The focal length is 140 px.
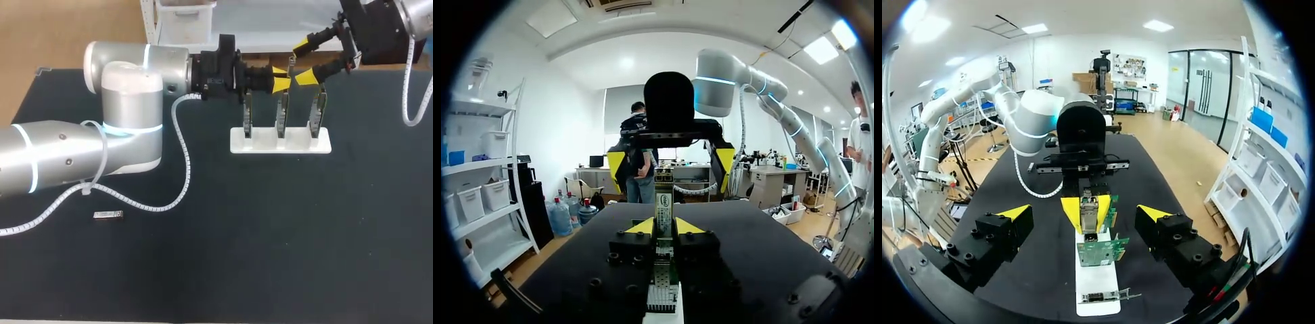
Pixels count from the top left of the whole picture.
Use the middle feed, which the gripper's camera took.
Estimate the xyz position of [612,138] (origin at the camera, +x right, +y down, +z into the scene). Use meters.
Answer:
(-1.204, -0.608, 3.081)

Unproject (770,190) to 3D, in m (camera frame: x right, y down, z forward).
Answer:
(1.451, 0.349, 1.521)

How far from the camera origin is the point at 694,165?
8.676 feet

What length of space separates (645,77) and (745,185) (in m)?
2.853

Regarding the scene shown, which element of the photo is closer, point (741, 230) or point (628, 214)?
point (741, 230)

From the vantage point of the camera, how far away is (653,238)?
0.284ft

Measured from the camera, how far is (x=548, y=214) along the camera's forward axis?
1.237 metres

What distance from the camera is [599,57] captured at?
1.640 m

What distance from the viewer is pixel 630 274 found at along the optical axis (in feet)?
0.177

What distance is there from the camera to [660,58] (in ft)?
6.204

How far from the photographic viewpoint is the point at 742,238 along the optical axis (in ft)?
1.078

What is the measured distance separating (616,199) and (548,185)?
1.496m

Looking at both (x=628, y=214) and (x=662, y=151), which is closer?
(x=628, y=214)

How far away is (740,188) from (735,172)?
313 mm

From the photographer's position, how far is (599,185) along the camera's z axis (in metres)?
3.149

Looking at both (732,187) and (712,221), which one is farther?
(732,187)

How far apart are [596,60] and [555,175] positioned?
2.050m
